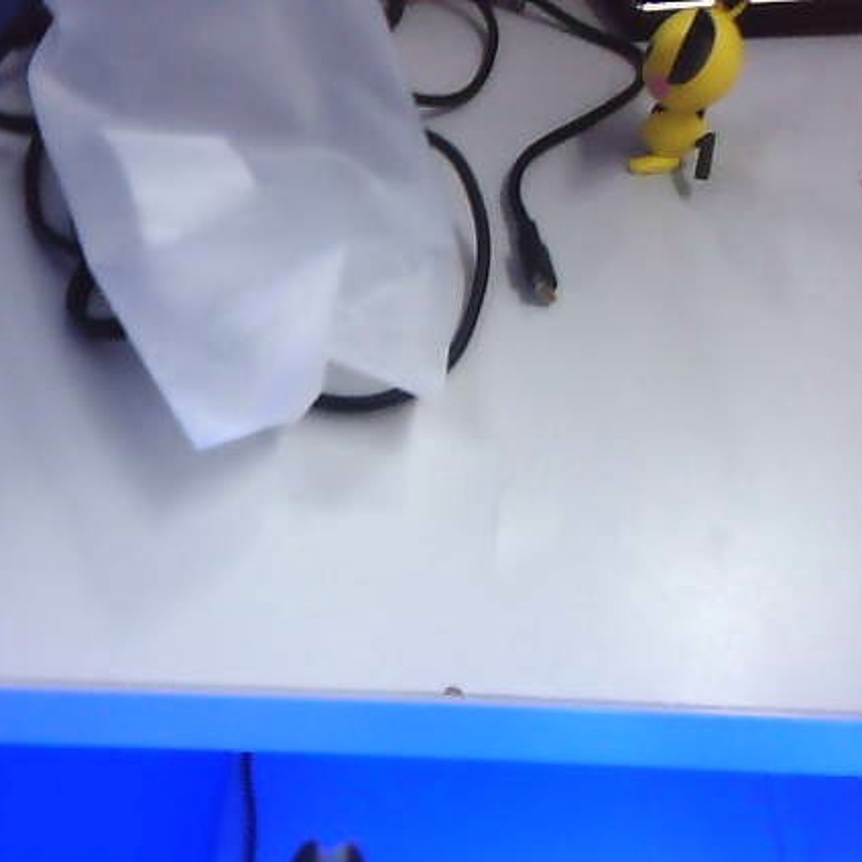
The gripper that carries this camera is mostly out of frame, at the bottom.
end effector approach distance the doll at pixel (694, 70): 24.0 centimeters
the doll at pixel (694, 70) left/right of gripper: right
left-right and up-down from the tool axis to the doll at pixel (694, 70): right 8.9 centimeters, up 5.5 centimeters
